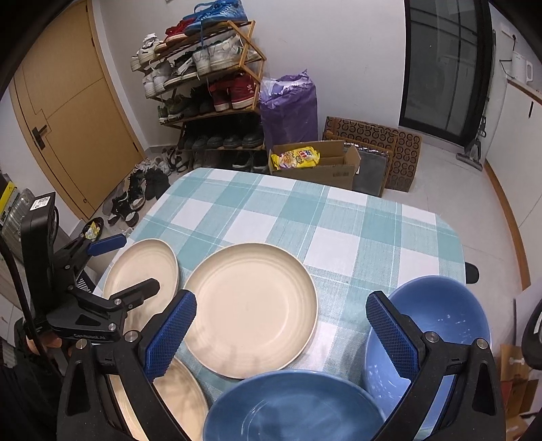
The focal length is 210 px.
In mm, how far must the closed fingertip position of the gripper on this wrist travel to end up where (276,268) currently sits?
174

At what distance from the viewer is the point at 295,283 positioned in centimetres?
28.4

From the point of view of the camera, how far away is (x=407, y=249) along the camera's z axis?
300mm

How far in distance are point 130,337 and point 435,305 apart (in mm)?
288

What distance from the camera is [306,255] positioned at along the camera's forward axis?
0.321 m

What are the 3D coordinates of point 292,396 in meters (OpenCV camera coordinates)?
(0.013, 0.188, 0.188)

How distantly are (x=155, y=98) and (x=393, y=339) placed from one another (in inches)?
56.40

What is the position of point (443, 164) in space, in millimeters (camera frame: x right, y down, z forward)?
(1182, -509, 1103)

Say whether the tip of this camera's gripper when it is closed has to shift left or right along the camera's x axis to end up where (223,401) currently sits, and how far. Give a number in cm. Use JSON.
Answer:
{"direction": "left", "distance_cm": 5.4}

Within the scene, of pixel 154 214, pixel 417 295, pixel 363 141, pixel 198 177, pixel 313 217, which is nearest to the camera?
pixel 417 295

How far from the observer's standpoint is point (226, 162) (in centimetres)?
124.0

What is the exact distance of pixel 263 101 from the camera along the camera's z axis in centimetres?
66.5

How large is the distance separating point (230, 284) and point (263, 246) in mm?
77

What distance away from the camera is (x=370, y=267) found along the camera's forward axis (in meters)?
0.293

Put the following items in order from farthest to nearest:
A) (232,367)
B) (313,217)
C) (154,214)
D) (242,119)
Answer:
(242,119)
(154,214)
(313,217)
(232,367)

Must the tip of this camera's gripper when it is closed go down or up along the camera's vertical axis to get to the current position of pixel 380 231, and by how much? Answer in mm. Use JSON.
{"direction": "up", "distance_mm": 42}

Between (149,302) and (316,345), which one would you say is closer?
(316,345)

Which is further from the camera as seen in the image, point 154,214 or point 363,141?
point 363,141

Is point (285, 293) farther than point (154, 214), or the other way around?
point (154, 214)

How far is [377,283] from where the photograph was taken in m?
0.276

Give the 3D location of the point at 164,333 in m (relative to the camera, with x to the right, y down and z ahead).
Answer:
(-0.049, 0.041, 0.070)

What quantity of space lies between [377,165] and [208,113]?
0.855m

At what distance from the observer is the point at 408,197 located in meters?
0.945

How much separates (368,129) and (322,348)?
0.956 metres

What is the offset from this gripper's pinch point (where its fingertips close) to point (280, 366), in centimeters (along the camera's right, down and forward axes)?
(-0.2, 12.0, 8.2)

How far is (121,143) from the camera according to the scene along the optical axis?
1.378m

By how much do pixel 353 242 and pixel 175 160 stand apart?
1.409m
